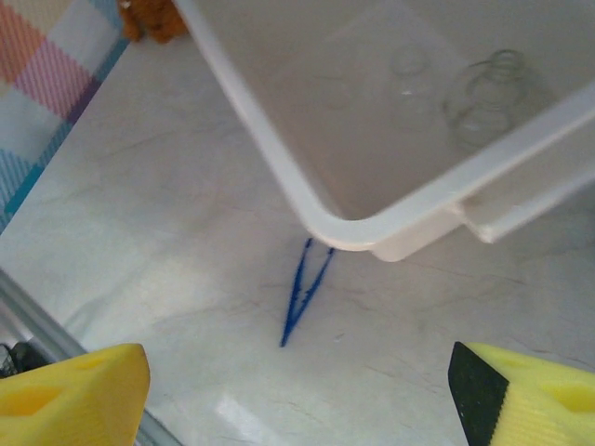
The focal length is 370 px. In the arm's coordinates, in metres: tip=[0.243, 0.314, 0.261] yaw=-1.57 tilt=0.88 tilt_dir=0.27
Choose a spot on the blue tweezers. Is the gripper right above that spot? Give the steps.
Blue tweezers: at (297, 308)
Spot straight below the gripper: (387, 366)
Offset right in the image ≈ -0.080 m
Offset up in the image ≈ 0.054 m
Image right, in the arm's axes = (cos(yaw), sin(yaw)) = (cos(-1.57), sin(-1.57)) = (0.001, -1.000)
Image up, in the arm's axes = (-sin(yaw), cos(yaw)) = (1.000, 0.001)
Move = offset right * image right + offset up * image up = -0.080 * (0.001, -1.000) + 0.054 * (1.000, 0.001) = (0.054, 0.080) m
New position = tip + move = (0.243, 0.314) + (0.054, 0.080) = (0.297, 0.394) m
Distance to move = sqrt(0.054^2 + 0.080^2) = 0.097 m
Lined up (within 0.02 m)? 0.097 >= 0.02, so no
